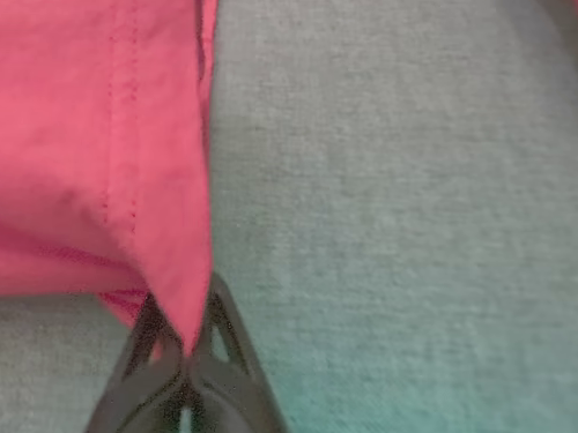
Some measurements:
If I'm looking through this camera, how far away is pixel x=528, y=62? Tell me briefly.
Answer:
The photo places pixel x=528, y=62 at a depth of 162mm.
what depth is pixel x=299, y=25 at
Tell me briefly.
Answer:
Along the camera's viewing axis, pixel x=299, y=25 is 163mm out.
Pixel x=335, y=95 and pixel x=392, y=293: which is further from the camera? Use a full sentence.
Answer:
Looking at pixel x=335, y=95 and pixel x=392, y=293, the one further back is pixel x=335, y=95.
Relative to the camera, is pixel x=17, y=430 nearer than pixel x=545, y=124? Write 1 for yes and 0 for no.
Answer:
1
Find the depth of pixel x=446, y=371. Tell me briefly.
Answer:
By my estimate, pixel x=446, y=371 is 110mm from the camera.
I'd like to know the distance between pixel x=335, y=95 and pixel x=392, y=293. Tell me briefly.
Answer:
Straight-line distance, pixel x=335, y=95 to pixel x=392, y=293: 56mm.
